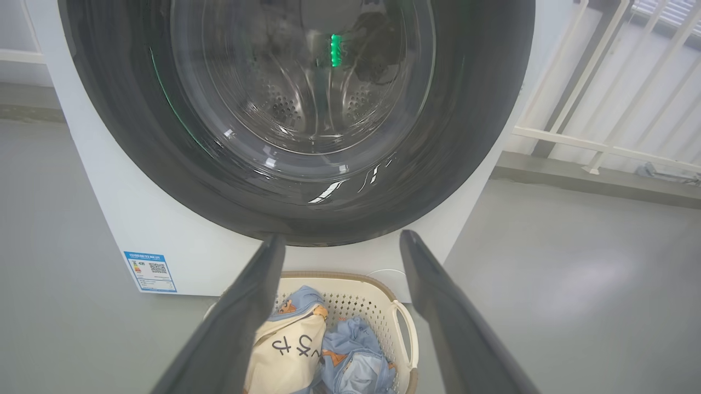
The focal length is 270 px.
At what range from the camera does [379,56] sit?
1.101 ft

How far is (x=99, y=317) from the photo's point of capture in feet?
1.59

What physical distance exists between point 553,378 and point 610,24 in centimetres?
146.6

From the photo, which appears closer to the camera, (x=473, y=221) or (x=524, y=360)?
(x=524, y=360)

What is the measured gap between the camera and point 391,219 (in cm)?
39.5

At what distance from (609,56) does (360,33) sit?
1533 millimetres

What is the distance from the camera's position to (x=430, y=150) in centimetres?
35.4

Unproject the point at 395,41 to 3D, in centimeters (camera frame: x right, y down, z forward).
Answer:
(5.4, -20.4, 31.9)

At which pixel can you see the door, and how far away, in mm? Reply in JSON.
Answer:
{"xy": [482, 109], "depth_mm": 316}

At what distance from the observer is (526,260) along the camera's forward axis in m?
0.86

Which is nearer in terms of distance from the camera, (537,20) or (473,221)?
(537,20)

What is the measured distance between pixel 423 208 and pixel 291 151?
0.21 metres

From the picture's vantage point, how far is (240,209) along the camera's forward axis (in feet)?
1.24

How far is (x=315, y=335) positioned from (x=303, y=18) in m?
0.45

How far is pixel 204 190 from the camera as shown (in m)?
0.36

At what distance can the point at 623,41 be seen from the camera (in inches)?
44.34

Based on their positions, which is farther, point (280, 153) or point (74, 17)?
point (280, 153)

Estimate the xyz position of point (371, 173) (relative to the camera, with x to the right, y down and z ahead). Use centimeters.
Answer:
(3.0, -5.5, 38.6)
